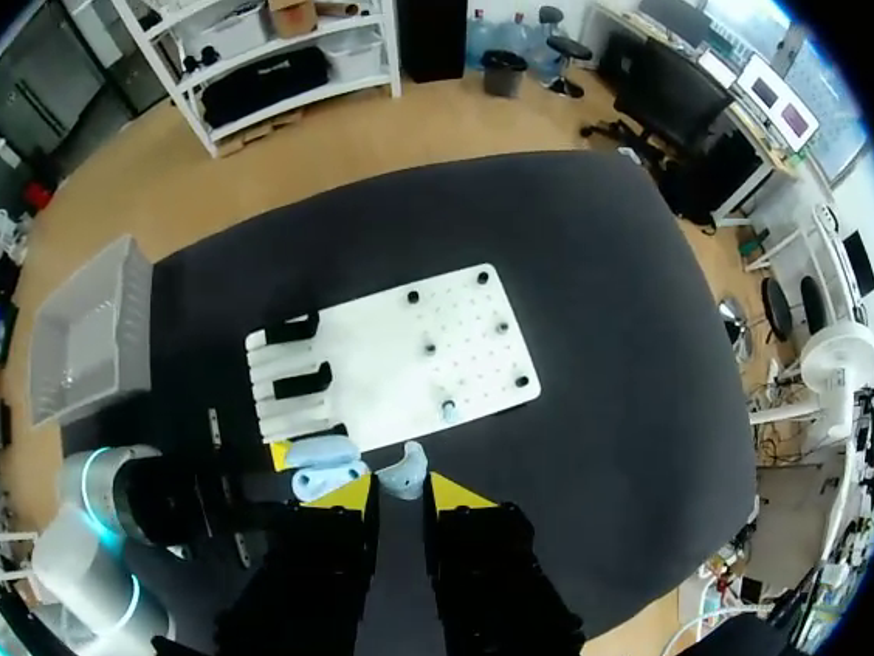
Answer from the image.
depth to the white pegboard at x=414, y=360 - 33.6 centimeters
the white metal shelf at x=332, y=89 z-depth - 132.4 centimeters
